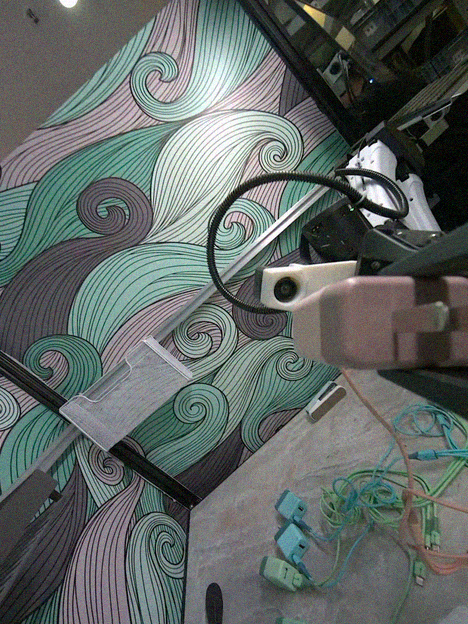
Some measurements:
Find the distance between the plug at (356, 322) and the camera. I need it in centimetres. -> In this image, the depth of the plug at (356, 322) is roughly 7.3 cm.
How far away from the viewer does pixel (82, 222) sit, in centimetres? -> The distance between the lens and pixel (82, 222) is 68.0 cm.
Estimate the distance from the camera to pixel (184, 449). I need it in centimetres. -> Pixel (184, 449) appears at a camera distance of 76.6 cm.
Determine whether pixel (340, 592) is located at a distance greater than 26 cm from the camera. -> yes
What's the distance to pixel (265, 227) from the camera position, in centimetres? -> The camera depth at pixel (265, 227) is 73.4 cm.
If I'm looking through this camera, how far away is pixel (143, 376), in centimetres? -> Pixel (143, 376) appears at a camera distance of 64.8 cm.
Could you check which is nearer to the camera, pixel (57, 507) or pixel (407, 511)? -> Of pixel (57, 507) and pixel (407, 511), the camera is closer to pixel (407, 511).
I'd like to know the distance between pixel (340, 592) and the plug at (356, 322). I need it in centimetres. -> As the crow flies, pixel (340, 592) to the plug at (356, 322) is 47.9 cm.
